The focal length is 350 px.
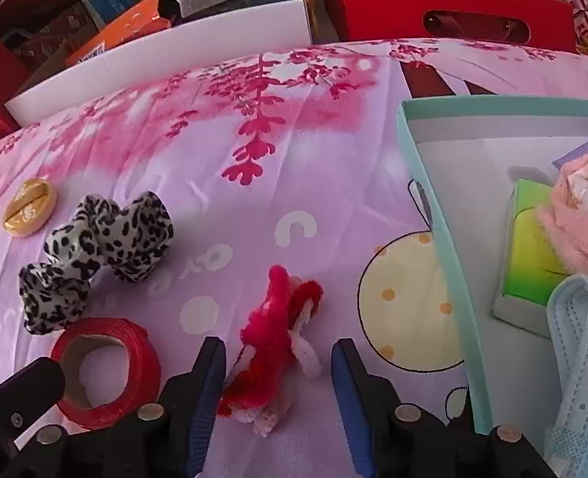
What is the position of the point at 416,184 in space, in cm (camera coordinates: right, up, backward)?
(6.2, 2.8, -16.8)

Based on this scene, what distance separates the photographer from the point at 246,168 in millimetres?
199

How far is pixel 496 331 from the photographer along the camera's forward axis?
12.1 centimetres

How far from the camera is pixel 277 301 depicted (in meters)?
0.123

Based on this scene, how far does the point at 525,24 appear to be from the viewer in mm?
302

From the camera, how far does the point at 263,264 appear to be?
6.27 inches

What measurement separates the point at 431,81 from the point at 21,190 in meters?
0.322

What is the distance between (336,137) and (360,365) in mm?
143

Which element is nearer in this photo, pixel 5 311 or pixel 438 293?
pixel 438 293

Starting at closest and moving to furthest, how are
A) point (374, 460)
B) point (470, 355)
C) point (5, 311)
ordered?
point (374, 460) → point (470, 355) → point (5, 311)

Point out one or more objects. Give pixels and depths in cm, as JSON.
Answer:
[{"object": "red fuzzy toy", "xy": [277, 342], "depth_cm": 11.8}, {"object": "green pack", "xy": [528, 252], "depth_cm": 11.3}, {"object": "teal box", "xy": [438, 218], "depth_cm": 12.9}]

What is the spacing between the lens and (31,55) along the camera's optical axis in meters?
0.371

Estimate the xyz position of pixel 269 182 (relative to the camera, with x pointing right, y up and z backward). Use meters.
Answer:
(-0.013, 0.031, -0.189)

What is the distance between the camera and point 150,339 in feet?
0.475

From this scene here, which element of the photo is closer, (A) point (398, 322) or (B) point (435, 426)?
(B) point (435, 426)

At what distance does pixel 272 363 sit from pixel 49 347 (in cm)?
12.9

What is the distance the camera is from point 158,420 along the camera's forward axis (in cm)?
6.9
